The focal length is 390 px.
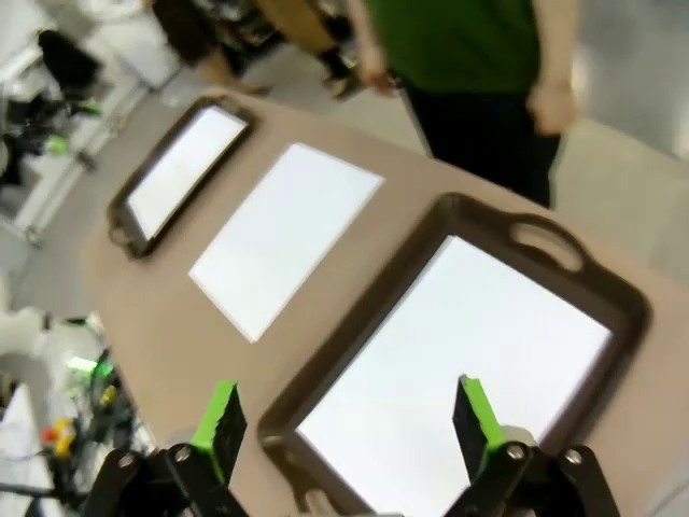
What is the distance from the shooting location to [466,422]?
129 millimetres

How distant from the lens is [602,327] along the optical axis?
34.0 centimetres

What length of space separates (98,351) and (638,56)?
2541 millimetres

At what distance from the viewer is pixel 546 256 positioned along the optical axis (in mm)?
395

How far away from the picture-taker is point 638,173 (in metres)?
1.188

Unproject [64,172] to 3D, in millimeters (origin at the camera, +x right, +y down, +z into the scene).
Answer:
(-3328, -1153, 3622)

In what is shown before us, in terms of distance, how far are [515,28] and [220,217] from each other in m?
0.592

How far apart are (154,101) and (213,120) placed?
11.860 feet

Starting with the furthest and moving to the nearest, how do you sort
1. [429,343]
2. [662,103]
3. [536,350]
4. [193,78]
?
[193,78]
[662,103]
[429,343]
[536,350]

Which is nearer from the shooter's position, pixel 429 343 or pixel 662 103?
pixel 429 343

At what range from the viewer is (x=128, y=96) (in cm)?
369.4

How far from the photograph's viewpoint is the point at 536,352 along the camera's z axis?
0.361 meters

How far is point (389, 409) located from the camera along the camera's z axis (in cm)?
40.1

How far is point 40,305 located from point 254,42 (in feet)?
10.308

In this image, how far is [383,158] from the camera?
561 millimetres

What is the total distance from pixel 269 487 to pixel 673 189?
1627 millimetres

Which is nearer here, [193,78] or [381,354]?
[381,354]

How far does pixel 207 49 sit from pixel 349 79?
2.870ft

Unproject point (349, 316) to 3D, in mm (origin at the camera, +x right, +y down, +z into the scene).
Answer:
(3, 52, 443)

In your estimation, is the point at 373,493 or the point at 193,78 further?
the point at 193,78

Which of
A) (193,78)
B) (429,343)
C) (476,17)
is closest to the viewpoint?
(429,343)

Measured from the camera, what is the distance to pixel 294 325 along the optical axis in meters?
0.502

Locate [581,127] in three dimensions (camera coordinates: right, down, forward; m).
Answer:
(1.009, -0.613, 1.374)
